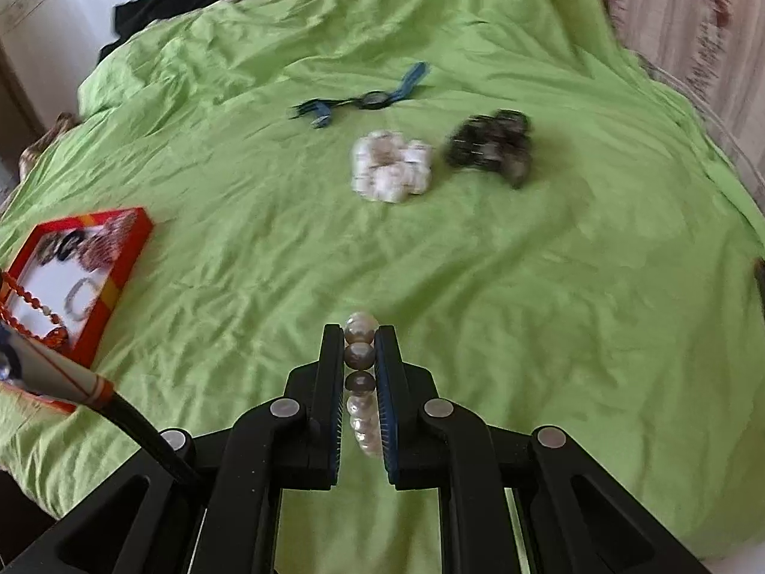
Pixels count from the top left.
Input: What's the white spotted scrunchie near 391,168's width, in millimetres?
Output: Maybe 82mm.
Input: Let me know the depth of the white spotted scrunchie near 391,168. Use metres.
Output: Close to 0.366m.
